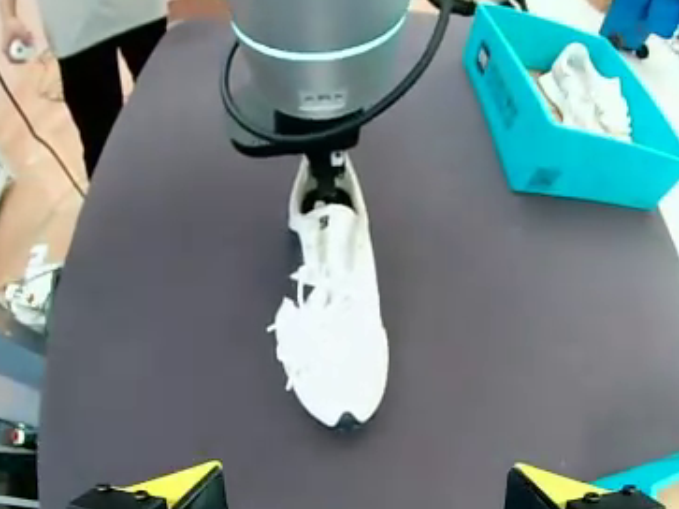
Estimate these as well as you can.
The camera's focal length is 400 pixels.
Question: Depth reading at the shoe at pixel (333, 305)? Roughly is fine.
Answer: 36 centimetres

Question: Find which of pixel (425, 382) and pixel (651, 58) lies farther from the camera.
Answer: Pixel (651, 58)

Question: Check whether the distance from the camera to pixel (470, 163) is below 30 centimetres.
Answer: No

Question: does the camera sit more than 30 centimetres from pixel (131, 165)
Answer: Yes

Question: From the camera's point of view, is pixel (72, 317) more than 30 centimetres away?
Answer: Yes

